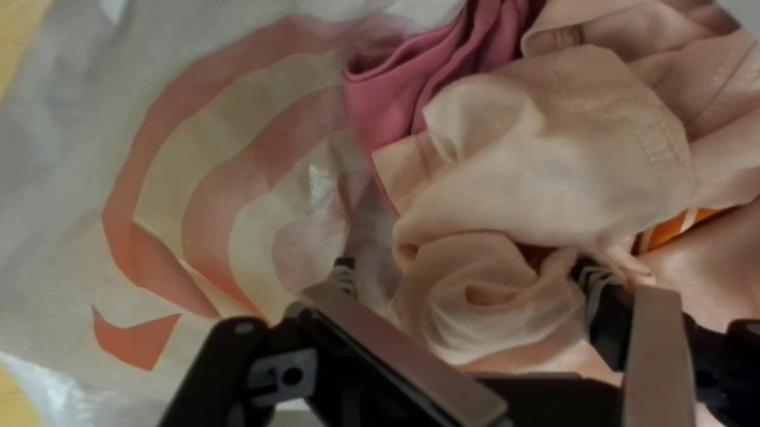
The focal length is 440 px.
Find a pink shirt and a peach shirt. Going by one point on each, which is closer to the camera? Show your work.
Pink shirt: at (409, 89), depth ≈ 16.2 cm
Peach shirt: at (534, 160), depth ≈ 12.9 cm
Compare the depths: 12.9 < 16.2
Closer to the camera: peach shirt
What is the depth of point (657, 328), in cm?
10.9
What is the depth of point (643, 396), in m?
0.078
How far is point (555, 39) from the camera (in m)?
0.149
